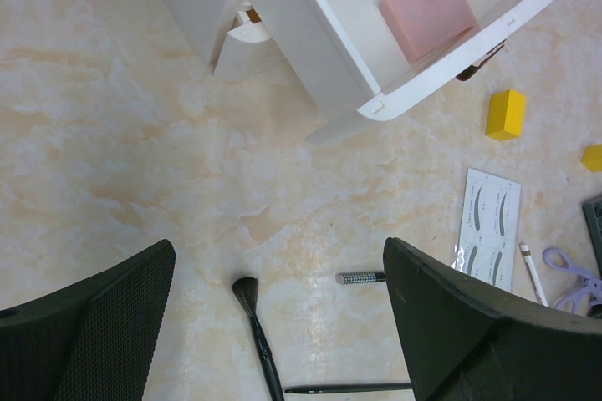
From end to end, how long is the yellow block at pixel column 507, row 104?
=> 5.6cm
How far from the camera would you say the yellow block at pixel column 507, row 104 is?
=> 39.8cm
